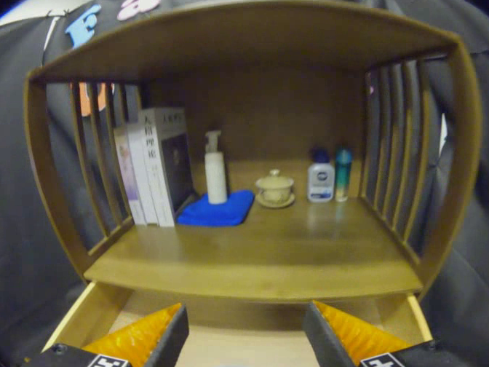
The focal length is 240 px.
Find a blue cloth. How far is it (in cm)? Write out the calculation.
Pixel: (215, 210)
Opposite edges: (181, 213), (250, 206)
Size in pixels = sqrt((250 - 181)**2 + (213 - 206)**2) = 69 px
Physical size ~ 14.8 cm
Distance = focal length * physical size / size in pixels = 240 * 14.8 / 69 = 51.5 cm
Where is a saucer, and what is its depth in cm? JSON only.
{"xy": [276, 203], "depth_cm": 51.2}
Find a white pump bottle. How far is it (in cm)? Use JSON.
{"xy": [215, 168], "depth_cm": 51.8}
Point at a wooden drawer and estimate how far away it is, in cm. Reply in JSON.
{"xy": [287, 358], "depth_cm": 27.6}
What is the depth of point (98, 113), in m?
0.33
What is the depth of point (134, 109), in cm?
46.5
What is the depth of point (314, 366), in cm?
25.5
